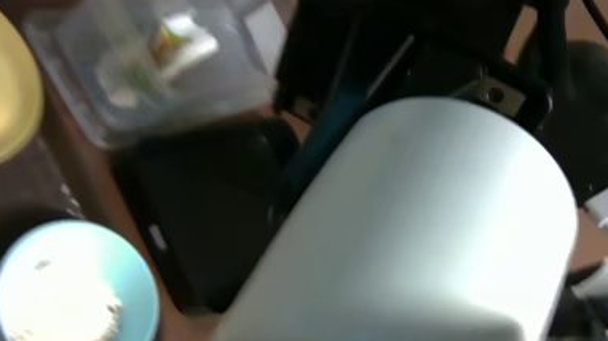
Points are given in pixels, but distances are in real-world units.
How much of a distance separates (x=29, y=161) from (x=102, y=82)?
109 mm

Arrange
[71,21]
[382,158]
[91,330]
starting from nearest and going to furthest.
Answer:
[382,158] → [91,330] → [71,21]

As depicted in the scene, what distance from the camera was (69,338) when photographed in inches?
16.57

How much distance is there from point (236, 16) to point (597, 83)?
2.008 ft

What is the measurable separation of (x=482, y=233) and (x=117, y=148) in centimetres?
48.1

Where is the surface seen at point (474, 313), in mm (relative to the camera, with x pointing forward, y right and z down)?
(89, 31, 26)

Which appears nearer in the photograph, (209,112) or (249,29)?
(209,112)

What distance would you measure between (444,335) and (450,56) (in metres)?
0.113

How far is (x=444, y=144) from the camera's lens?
119mm

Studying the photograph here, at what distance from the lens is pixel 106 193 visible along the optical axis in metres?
0.500

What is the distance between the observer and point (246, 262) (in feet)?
1.904

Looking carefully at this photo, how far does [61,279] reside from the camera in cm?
43.5

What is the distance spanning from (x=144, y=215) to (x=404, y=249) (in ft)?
1.452

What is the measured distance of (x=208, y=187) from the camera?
58.4 cm

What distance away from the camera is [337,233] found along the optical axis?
0.339 ft

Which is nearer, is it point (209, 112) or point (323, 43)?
point (323, 43)

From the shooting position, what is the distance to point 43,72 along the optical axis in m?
0.504

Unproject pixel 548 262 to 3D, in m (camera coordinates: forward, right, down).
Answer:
(0.107, 0.054, 0.020)

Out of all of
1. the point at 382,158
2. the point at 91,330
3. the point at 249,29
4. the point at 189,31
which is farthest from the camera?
the point at 249,29

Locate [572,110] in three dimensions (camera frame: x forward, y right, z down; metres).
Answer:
(0.229, 0.125, -0.028)

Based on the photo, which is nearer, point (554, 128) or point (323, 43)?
point (323, 43)

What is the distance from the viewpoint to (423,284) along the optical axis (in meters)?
0.091
